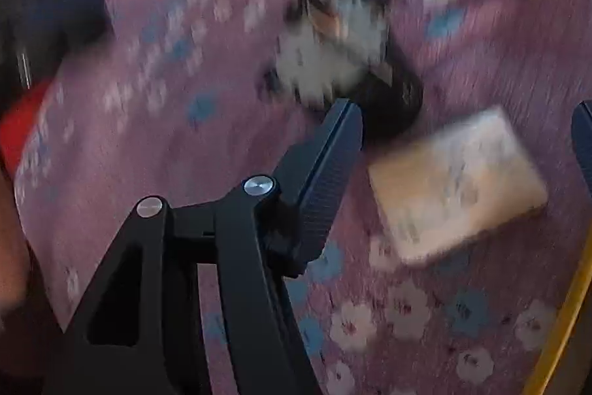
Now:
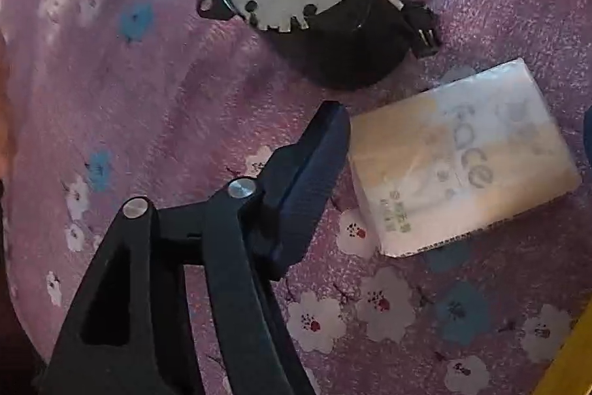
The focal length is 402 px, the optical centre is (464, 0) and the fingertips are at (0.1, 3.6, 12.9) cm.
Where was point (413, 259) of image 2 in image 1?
[428, 270]
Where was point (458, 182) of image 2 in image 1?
[453, 202]
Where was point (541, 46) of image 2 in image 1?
[518, 99]
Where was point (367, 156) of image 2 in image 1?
[386, 189]
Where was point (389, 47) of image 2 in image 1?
[399, 109]
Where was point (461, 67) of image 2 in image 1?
[456, 120]
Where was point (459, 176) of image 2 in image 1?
[453, 197]
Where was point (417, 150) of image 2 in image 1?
[423, 180]
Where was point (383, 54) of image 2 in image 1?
[395, 115]
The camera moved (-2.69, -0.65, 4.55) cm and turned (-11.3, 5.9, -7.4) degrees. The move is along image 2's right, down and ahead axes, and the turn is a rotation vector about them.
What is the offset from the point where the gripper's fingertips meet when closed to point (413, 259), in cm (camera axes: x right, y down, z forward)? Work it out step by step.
Same point in image 1: (428, 270)
Lens distortion: too large to triangulate
Depth by eye: about 11.5 cm
Right of the camera: about -1.7 cm
Down from the camera: about 8.8 cm
From the fingertips = (right, down, depth) - fingertips = (-1.7, 8.8, 11.5) - (0.1, 3.6, 12.9) = (-1.8, 5.2, -1.4) cm
Between the fingers? no
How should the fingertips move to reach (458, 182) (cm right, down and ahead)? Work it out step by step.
Same point in image 1: (453, 202)
Lens distortion: too large to triangulate
Depth by eye: about 11.2 cm
Right of the camera: about -0.2 cm
Down from the camera: about 5.4 cm
From the fingertips = (right, down, depth) - fingertips = (-0.2, 5.4, 11.2) - (0.1, 3.6, 12.9) = (-0.3, 1.8, -1.7) cm
Between the fingers? maybe
